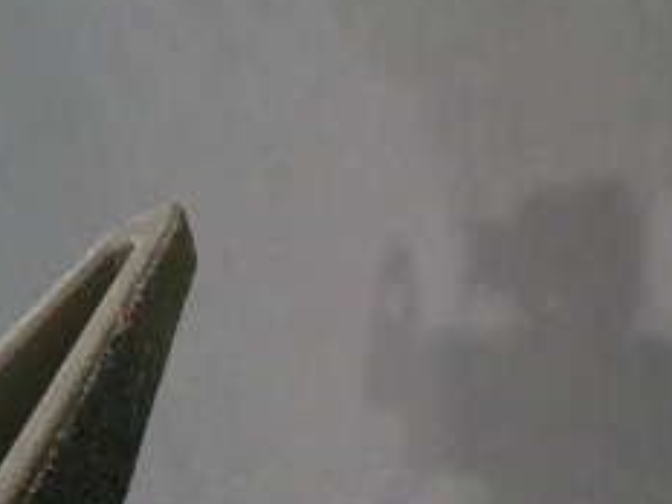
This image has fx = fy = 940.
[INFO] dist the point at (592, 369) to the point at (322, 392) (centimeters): 9.4
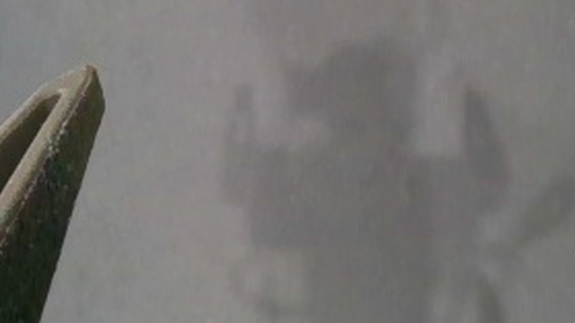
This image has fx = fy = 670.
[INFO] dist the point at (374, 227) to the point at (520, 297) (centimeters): 7.8
